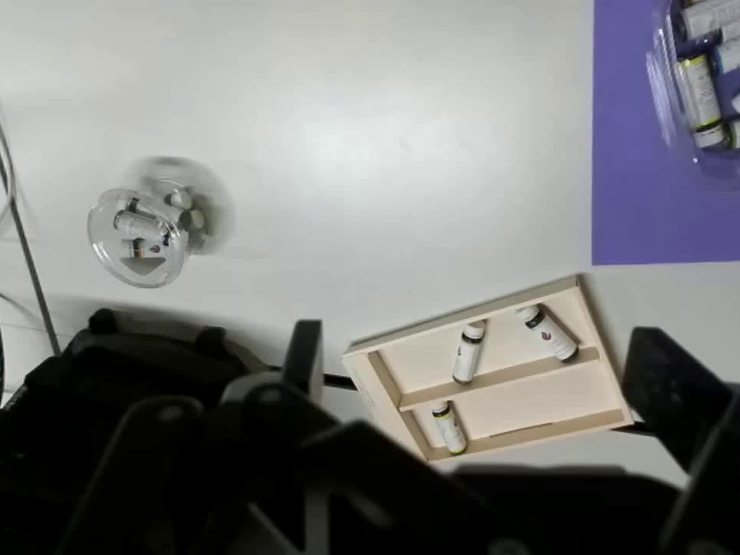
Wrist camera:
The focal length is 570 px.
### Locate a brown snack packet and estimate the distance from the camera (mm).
No brown snack packet in view

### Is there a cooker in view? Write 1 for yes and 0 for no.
0

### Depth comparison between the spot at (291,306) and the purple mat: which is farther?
The spot at (291,306)

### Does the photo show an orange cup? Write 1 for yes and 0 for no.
0

